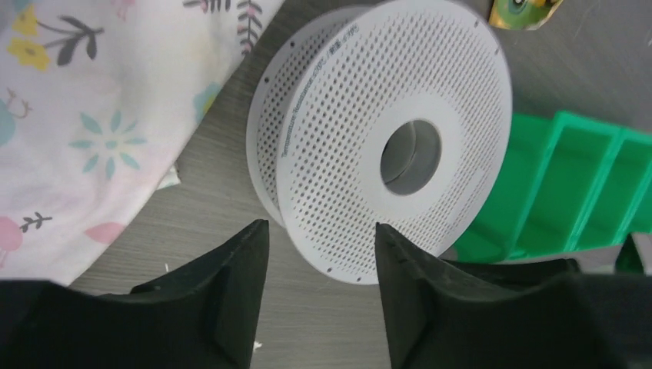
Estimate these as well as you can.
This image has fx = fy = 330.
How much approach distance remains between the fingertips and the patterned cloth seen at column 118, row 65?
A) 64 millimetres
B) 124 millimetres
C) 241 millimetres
A)
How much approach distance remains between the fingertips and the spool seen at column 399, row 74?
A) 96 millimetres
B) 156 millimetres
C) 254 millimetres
A)
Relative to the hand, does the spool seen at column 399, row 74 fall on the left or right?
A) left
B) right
B)
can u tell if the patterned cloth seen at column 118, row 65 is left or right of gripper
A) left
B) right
A)
